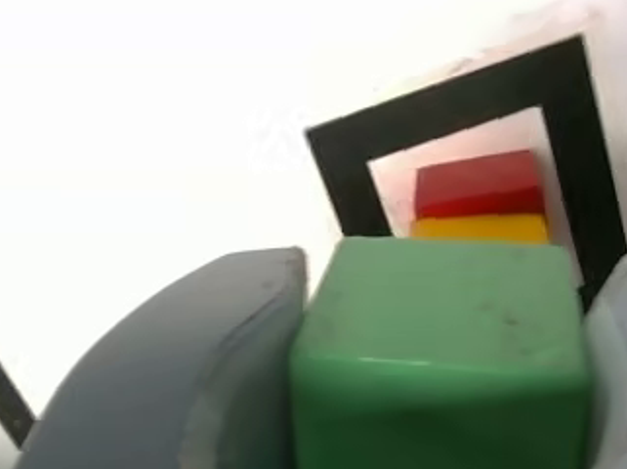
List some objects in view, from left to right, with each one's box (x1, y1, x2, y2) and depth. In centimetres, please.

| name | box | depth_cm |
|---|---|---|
| black square frame | [307, 35, 627, 305] | 25.1 |
| yellow block | [412, 215, 549, 244] | 22.4 |
| red block | [414, 150, 545, 219] | 24.0 |

